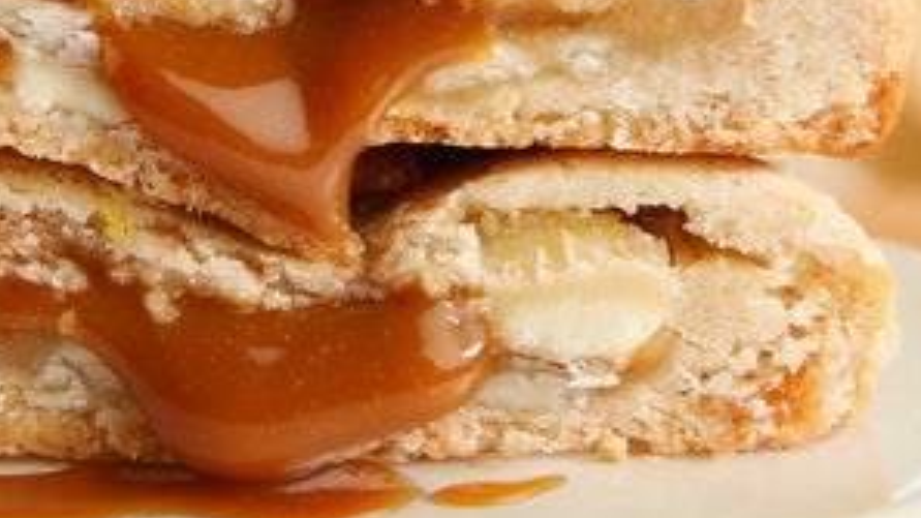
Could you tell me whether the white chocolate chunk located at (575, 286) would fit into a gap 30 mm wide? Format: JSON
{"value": true}
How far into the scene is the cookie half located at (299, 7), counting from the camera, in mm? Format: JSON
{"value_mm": 264}
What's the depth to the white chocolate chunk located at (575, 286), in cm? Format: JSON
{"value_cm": 26.9}
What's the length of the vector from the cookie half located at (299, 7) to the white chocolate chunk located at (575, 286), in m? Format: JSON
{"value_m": 0.031}
